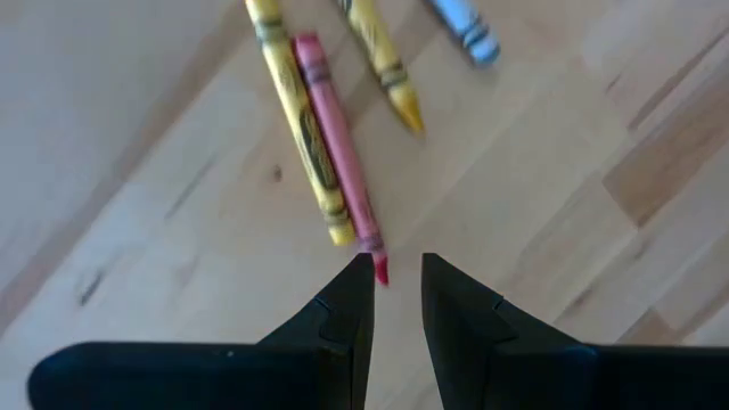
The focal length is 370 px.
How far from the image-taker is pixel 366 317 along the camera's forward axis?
6.9 cm

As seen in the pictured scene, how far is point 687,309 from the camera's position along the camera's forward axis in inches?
7.80

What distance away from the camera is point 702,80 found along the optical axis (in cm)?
15.4

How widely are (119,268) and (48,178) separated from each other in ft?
0.113

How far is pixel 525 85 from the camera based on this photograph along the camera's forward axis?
136 millimetres

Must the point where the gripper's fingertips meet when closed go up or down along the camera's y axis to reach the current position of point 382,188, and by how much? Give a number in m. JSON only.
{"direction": "up", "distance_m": 0.026}

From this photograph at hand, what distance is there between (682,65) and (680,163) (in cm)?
4.3

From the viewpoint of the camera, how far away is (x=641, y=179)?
163 mm

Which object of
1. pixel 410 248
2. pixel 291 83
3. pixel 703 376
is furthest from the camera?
pixel 410 248

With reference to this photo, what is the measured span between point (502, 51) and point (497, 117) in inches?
0.90

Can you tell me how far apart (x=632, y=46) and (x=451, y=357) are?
143 mm

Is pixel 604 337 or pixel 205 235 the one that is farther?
pixel 604 337

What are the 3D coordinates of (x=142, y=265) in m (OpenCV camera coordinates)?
(-0.076, 0.020, 0.125)

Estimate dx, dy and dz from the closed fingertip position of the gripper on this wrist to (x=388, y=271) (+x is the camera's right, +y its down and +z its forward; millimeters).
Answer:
(-1, 6, 38)

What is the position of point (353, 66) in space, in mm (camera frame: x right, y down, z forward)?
(-4, -46, 120)

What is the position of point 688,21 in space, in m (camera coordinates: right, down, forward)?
(0.126, -0.073, 0.143)

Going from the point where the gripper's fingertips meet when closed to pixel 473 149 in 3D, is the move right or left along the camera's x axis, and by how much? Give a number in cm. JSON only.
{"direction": "right", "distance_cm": 3.0}

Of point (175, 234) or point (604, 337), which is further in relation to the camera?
point (604, 337)

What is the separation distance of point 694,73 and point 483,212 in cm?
10.6

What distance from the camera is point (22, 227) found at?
11.2cm

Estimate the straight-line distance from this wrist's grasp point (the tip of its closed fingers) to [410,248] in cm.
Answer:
3.8

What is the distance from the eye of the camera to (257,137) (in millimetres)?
120

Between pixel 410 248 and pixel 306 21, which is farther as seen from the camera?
pixel 410 248

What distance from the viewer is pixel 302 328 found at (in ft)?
0.203

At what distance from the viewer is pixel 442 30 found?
0.123 meters

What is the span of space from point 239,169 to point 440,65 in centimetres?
7.6

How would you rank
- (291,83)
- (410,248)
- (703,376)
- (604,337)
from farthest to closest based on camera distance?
(604,337)
(410,248)
(291,83)
(703,376)
